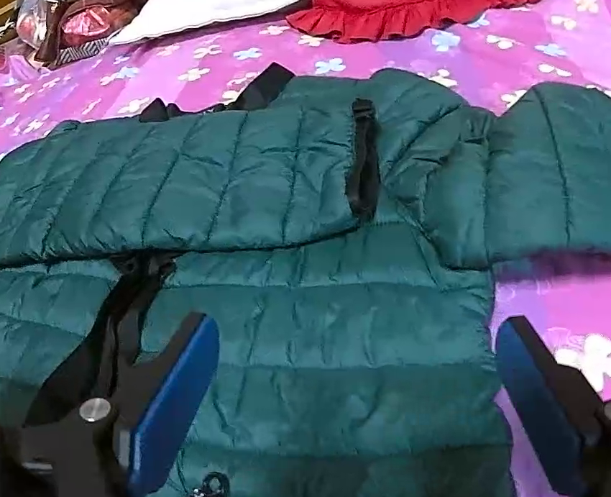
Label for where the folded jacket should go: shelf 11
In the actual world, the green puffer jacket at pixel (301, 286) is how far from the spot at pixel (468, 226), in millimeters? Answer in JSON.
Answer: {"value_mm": 100}
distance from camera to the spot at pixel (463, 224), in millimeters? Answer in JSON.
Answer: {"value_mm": 227}
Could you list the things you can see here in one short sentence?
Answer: I can see a quilted green jacket with black straps, a pink floral bedspread, a ruffled red item, a white item, some bundled things in the corner, and two blue-padded gripper fingers.
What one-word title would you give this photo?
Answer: Jacket
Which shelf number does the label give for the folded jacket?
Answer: Shelf 11
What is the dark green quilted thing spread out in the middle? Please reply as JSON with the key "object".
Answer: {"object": "puffer jacket"}
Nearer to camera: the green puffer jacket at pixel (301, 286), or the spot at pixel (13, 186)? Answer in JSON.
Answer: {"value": "green puffer jacket at pixel (301, 286)"}
